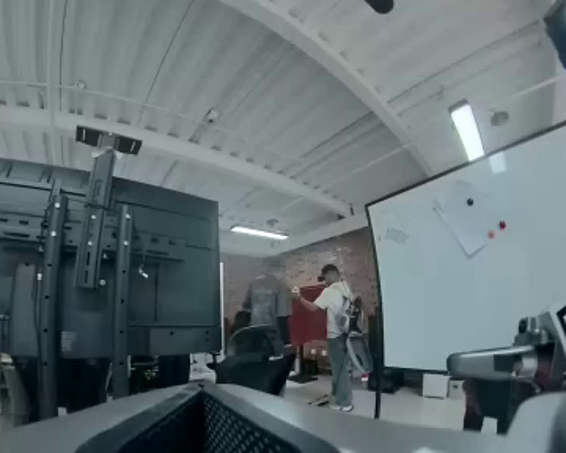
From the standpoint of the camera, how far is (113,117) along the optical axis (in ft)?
6.004

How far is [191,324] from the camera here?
77.9 centimetres

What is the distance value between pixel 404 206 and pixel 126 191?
1334 millimetres

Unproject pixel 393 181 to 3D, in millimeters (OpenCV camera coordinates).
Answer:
(1663, -689, 3675)

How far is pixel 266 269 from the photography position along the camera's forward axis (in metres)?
4.644

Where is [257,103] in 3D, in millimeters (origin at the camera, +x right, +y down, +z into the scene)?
(-186, -1127, 2126)

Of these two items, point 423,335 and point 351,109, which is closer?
point 423,335

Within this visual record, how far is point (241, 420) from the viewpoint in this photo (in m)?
0.069

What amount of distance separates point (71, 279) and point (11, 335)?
25.1 cm

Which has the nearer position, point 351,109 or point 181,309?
point 181,309

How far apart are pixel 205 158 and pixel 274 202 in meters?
1.588

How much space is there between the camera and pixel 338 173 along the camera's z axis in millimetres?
3426

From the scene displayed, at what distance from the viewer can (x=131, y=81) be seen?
156.7 centimetres

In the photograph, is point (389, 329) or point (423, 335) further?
point (389, 329)

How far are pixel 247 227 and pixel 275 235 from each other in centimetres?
61.0

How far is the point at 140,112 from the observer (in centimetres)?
188.8

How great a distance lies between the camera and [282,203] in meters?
3.979

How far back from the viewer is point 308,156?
3007 millimetres

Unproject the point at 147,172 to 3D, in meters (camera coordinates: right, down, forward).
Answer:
(-1.639, -0.746, 2.654)

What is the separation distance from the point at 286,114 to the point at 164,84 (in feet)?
3.733

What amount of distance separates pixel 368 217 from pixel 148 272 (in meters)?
1.196

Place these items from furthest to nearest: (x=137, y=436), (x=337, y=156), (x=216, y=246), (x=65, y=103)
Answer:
(x=337, y=156), (x=65, y=103), (x=216, y=246), (x=137, y=436)

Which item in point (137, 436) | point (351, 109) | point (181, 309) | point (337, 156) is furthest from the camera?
point (337, 156)
